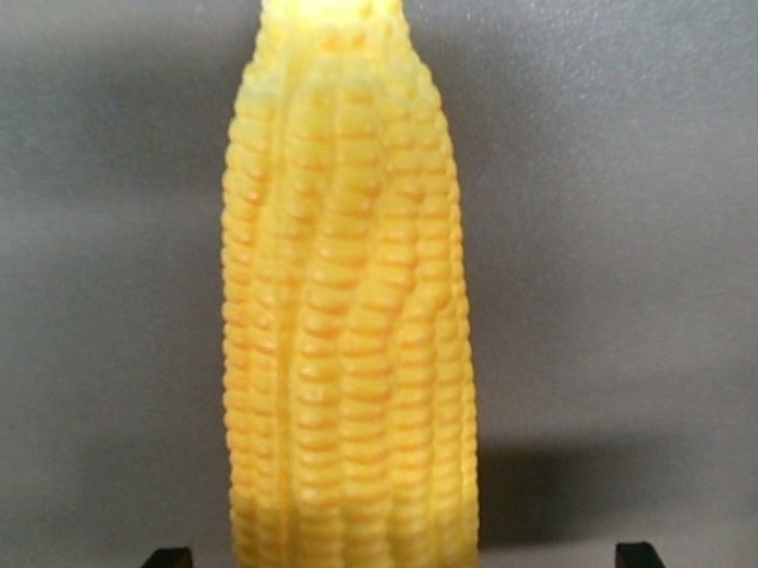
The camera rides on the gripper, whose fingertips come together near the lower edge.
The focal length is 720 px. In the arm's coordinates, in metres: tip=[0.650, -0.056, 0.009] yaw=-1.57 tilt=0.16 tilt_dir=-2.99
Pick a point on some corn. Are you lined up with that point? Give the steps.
Corn: pixel (349, 380)
Where the gripper would land: (407, 555)
Gap right in the image ≈ -0.008 m
Gap up in the image ≈ 0.055 m
Image right, in the arm's axes = (cos(yaw), sin(yaw)) = (cos(-1.57), sin(-1.57)) = (0.001, -1.000)
Image up, in the arm's axes = (-sin(yaw), cos(yaw)) = (1.000, 0.001)
Move = gap right · image right + gap up · image up = -0.008 · (0.001, -1.000) + 0.055 · (1.000, 0.001) = (0.055, 0.008) m
Target = tip + move = (0.650, -0.056) + (0.055, 0.008) = (0.705, -0.048) m
Distance to move = √(0.055² + 0.008²) = 0.056 m
Lined up (within 0.02 m)? 0.056 ≥ 0.02, so no
